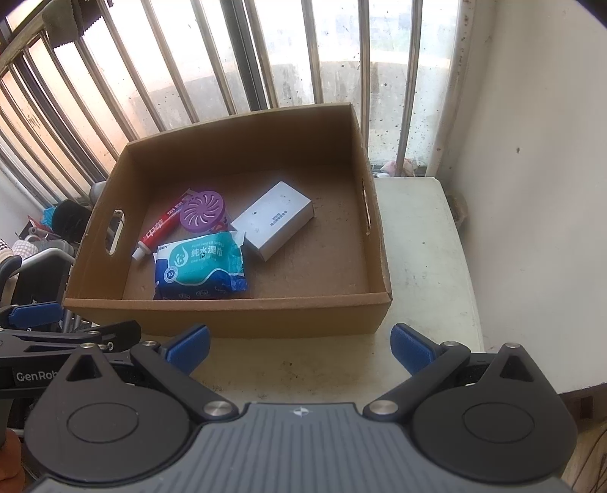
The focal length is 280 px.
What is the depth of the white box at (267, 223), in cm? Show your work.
True span: about 9.2 cm
Edges: (246, 243), (300, 193)
Apparent span = sqrt((300 - 246)^2 + (243 - 193)^2) = 74 px
Depth = focal length * true span / apparent span = 280 * 9.2 / 74 = 34.8 cm
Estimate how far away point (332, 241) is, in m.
0.34
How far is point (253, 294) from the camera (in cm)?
31.9
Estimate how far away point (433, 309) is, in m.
0.30
